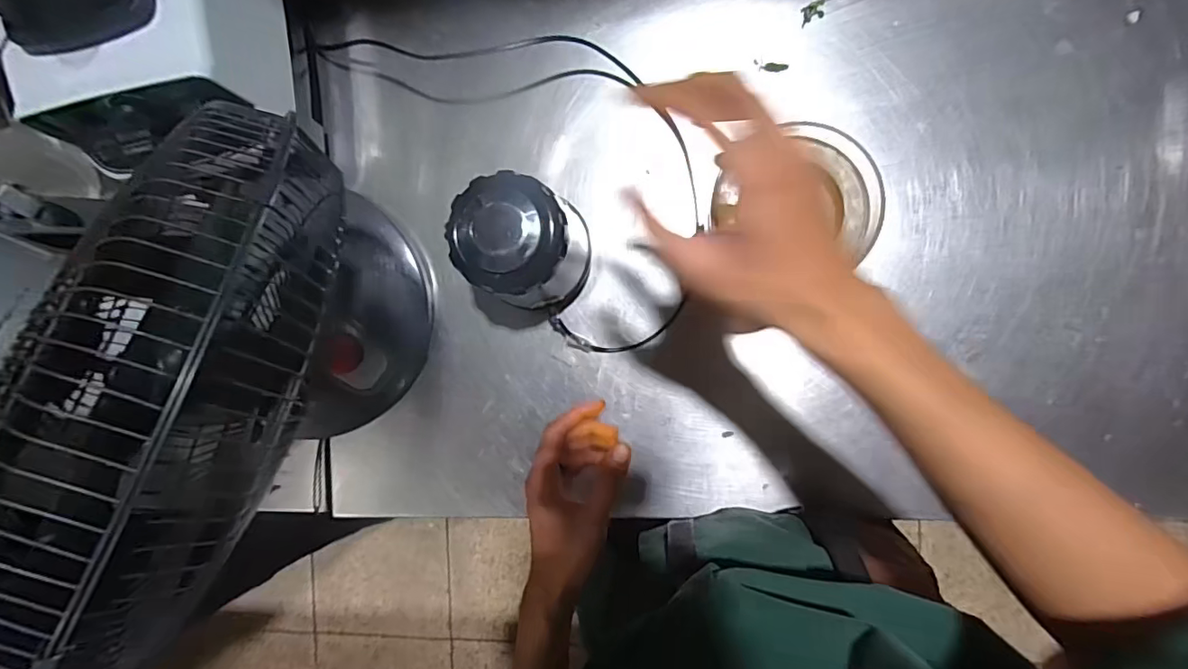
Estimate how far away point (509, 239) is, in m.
0.433
